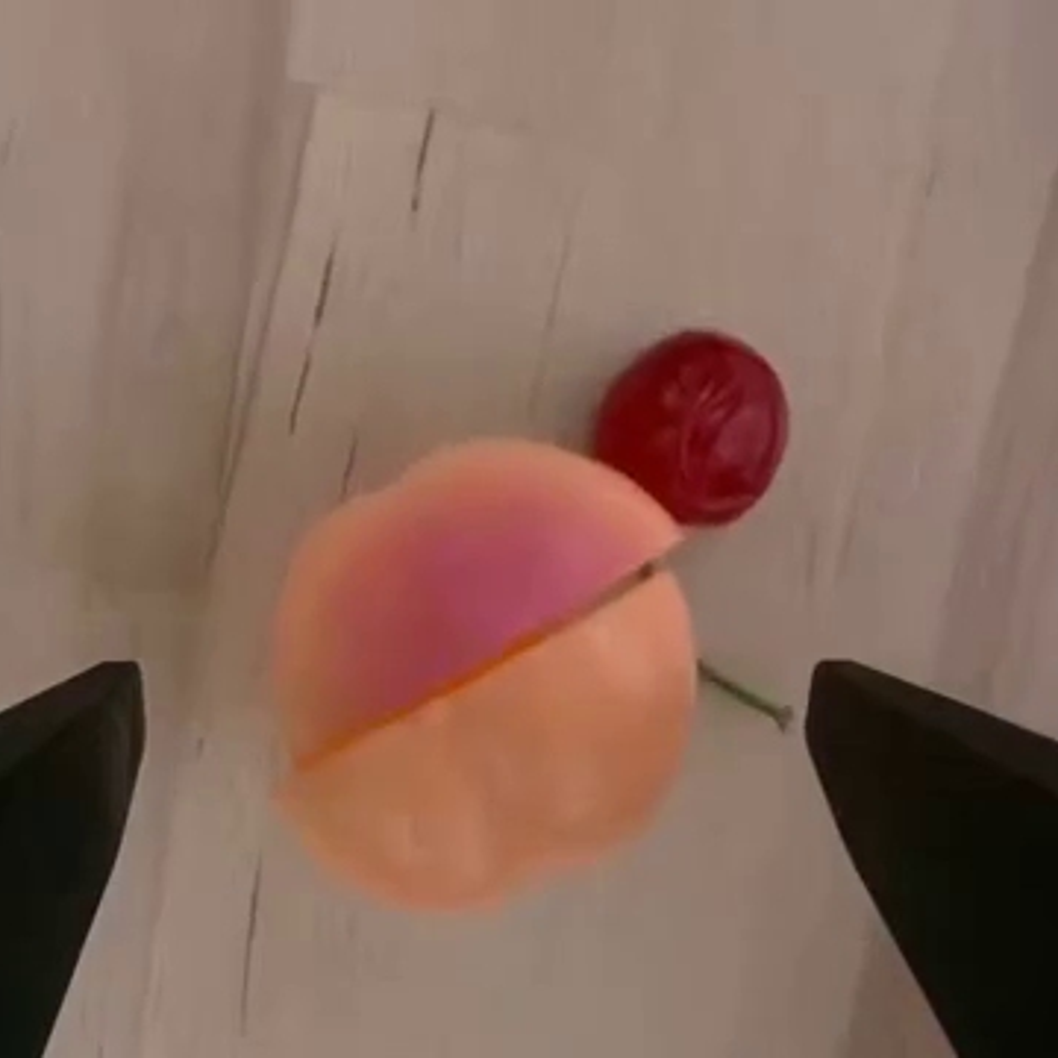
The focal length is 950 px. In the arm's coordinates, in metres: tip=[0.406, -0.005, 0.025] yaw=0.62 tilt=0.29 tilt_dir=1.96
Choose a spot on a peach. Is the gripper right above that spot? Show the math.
Peach: pixel (483, 703)
Going straight down, the gripper lands at: (495, 696)
Error right in the image ≈ -0.003 m
Error up in the image ≈ 0.002 m
Image right, in the arm's axes = (cos(yaw), sin(yaw)) = (cos(0.62), sin(0.62)) = (0.814, 0.581)
Image up, in the arm's axes = (-sin(yaw), cos(yaw)) = (-0.581, 0.814)
Move = error right × image right + error up × image up = -0.003 × (0.814, 0.581) + 0.002 × (-0.581, 0.814) = (-0.004, 0.000) m
Goal = tip + move = (0.406, -0.005) + (-0.004, 0.000) = (0.402, -0.005) m
Distance to move = √((-0.004)² + 0.000²) = 0.004 m
Lined up (within 0.02 m)? 0.004 < 0.02, so yes
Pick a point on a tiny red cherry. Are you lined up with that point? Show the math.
Tiny red cherry: pixel (692, 412)
Going straight down, the gripper lands at: (495, 696)
Error right in the image ≈ 0.027 m
Error up in the image ≈ 0.033 m
Image right, in the arm's axes = (cos(yaw), sin(yaw)) = (cos(0.62), sin(0.62)) = (0.814, 0.581)
Image up, in the arm's axes = (-sin(yaw), cos(yaw)) = (-0.581, 0.814)
Move = error right × image right + error up × image up = 0.027 × (0.814, 0.581) + 0.033 × (-0.581, 0.814) = (0.003, 0.043) m
Goal = tip + move = (0.406, -0.005) + (0.003, 0.043) = (0.409, 0.038) m
Distance to move = √(0.003² + 0.043²) = 0.043 m
Lined up (within 0.02 m)? 0.043 ≥ 0.02, so no
